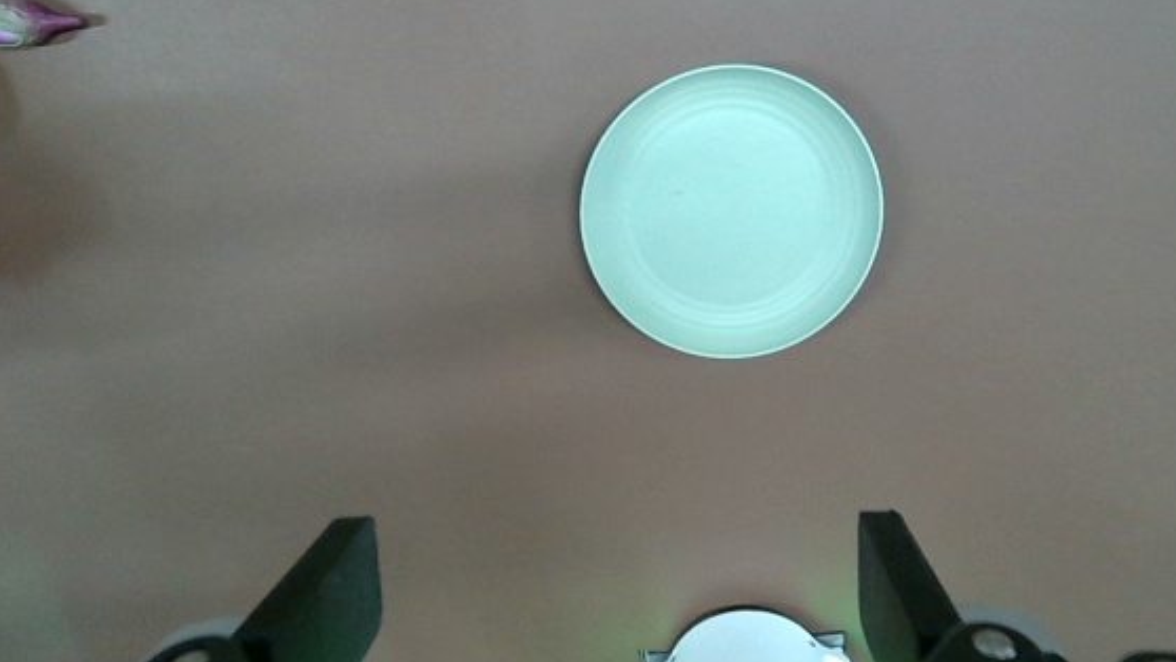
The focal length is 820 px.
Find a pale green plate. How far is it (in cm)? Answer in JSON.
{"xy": [732, 205], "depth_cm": 62.7}
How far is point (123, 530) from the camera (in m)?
0.71
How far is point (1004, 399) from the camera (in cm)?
66.9
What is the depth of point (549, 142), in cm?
62.0
